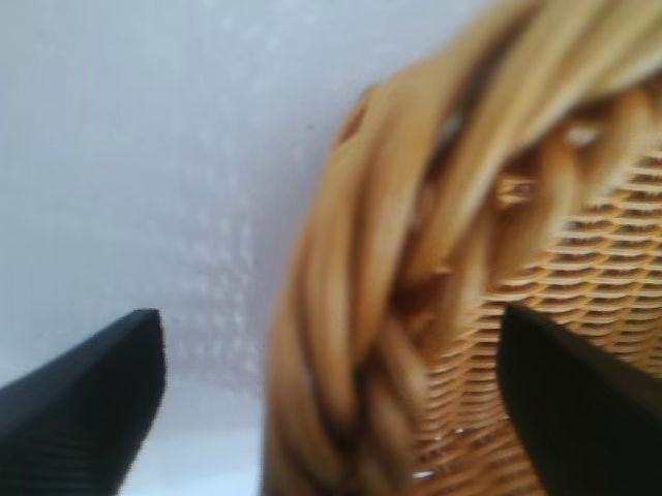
which of the point at 461,413 and the point at 628,454 does the camera see from farther away Answer: The point at 461,413.
How do the point at 197,142 and the point at 539,380 compare, which is closer to the camera? Answer: The point at 539,380.
Tell me the distance from the camera to the point at 138,127. (Unit: centimetres) Answer: Approx. 12.2 cm.
Please tell me the depth of the point at 22,242 as seen from the camera. (Unit: centimetres) Answer: Approx. 12.5 cm.
Give me the depth of the point at 192,79. (Unit: centimetres) Answer: Approx. 12.1 cm.
Please give distance of the point at 461,413 from the point at 22,242. (Unit: centimetres) Answer: Approx. 14.4 cm.
